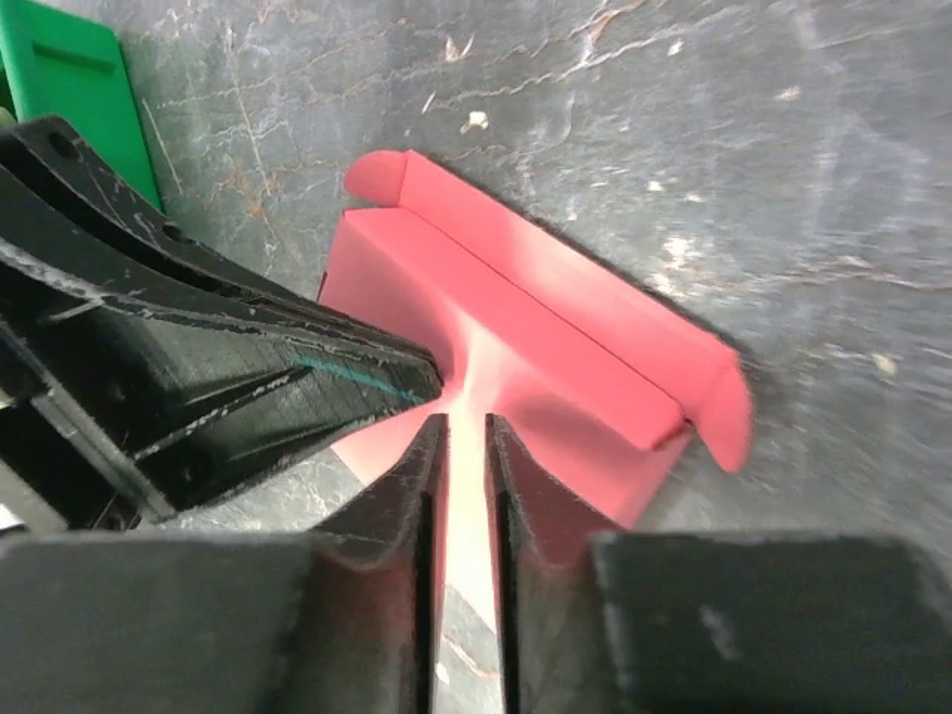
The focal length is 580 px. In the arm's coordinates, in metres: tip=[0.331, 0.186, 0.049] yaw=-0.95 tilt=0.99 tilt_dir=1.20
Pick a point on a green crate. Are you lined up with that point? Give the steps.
Green crate: pixel (61, 60)
Where the gripper would land if lowered straight down: (546, 406)
Error right in the image ≈ -0.280 m
Error up in the image ≈ 0.161 m
Image right, in the arm's axes = (cos(yaw), sin(yaw)) = (cos(-0.95), sin(-0.95)) = (0.582, -0.813)
Image up, in the arm's axes = (-sin(yaw), cos(yaw)) = (0.813, 0.582)
Move = error right × image right + error up × image up = -0.280 × (0.582, -0.813) + 0.161 × (0.813, 0.582) = (-0.032, 0.321) m
Goal = tip + move = (0.331, 0.186) + (-0.032, 0.321) = (0.299, 0.507) m
Length of the move = √((-0.032)² + 0.321²) = 0.323 m
Lined up (within 0.02 m)? 0.323 ≥ 0.02, so no
